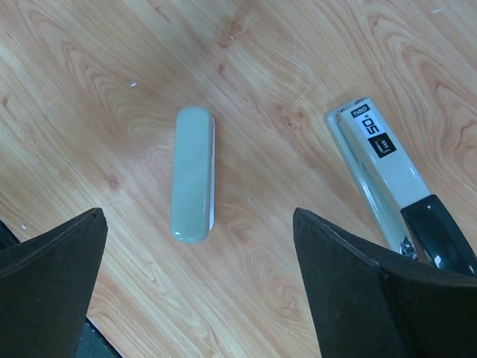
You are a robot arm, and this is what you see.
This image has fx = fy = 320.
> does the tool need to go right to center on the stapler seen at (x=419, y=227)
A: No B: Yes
B: Yes
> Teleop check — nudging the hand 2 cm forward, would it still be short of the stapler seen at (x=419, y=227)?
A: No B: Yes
B: Yes
